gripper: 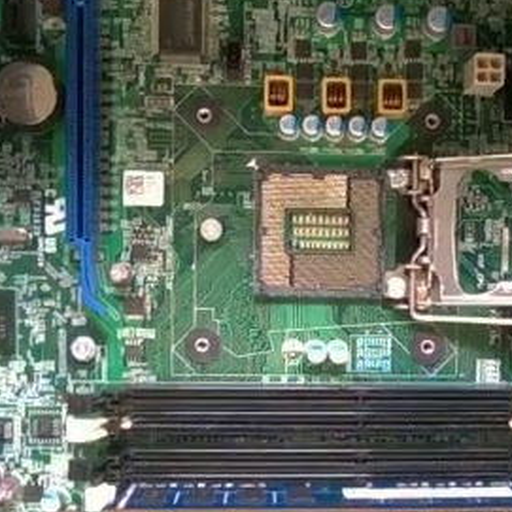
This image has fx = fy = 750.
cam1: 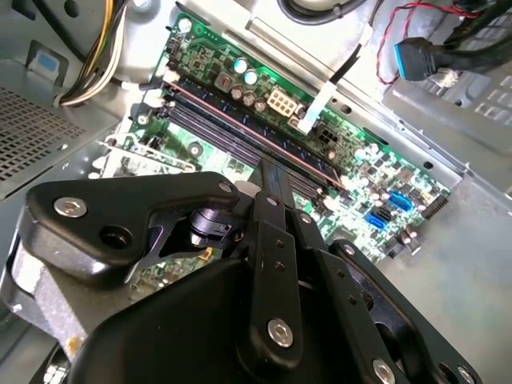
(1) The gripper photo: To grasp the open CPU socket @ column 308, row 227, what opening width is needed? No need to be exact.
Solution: Around 4 cm.
